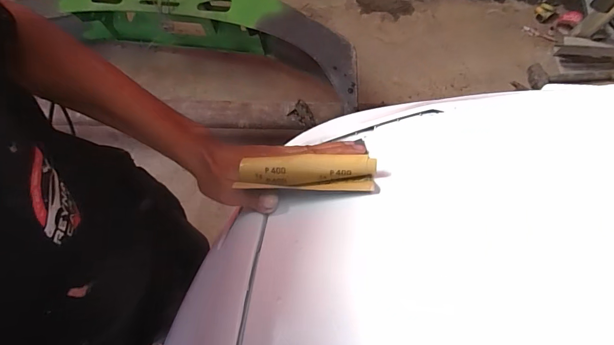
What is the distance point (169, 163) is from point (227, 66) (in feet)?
2.154

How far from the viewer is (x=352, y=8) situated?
1981mm

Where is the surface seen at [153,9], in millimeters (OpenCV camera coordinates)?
(-647, -686, 1494)

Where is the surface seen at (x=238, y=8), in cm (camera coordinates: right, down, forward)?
(-29.0, -69.2, 149.4)

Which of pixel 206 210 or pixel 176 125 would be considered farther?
pixel 206 210

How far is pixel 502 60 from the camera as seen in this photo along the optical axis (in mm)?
1813

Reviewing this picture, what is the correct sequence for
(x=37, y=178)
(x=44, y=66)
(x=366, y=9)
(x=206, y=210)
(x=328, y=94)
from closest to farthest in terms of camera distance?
1. (x=37, y=178)
2. (x=44, y=66)
3. (x=206, y=210)
4. (x=328, y=94)
5. (x=366, y=9)

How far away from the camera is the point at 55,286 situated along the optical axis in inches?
14.86

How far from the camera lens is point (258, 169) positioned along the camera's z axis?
382mm

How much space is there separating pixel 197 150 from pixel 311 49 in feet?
3.309

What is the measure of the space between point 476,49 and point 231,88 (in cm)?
129.5

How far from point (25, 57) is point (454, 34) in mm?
1945

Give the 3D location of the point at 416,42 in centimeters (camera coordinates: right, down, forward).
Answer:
(58.8, -69.7, 190.3)

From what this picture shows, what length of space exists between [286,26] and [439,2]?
1.051 m

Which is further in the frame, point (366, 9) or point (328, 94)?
point (366, 9)

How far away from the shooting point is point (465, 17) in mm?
1883

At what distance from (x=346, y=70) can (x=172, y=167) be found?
853mm

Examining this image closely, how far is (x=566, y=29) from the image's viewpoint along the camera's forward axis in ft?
6.027

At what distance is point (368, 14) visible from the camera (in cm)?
196.7

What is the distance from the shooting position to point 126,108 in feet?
1.312

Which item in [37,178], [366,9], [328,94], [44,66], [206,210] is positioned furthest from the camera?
[366,9]

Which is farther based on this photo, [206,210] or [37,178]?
[206,210]

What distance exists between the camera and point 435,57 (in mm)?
1846
